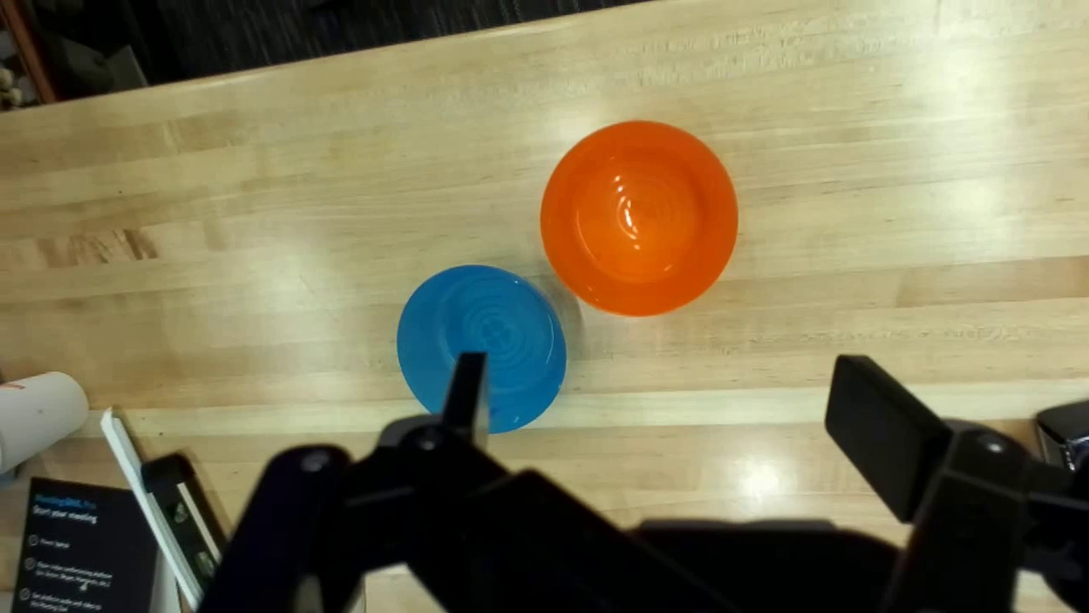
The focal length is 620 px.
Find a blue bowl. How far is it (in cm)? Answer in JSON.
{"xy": [510, 327], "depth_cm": 45.9}
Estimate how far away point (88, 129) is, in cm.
49.4
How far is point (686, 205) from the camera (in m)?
0.419
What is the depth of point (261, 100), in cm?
45.9
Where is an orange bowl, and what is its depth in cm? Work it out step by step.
Location: (639, 218)
Edge pixels: (539, 218), (738, 218)
Span in the image = 738 − 539 = 199 px
Physical span ≈ 12.7 cm
Depth = focal length × physical span ÷ span in the image = 620 × 12.7 ÷ 199 = 39.6 cm
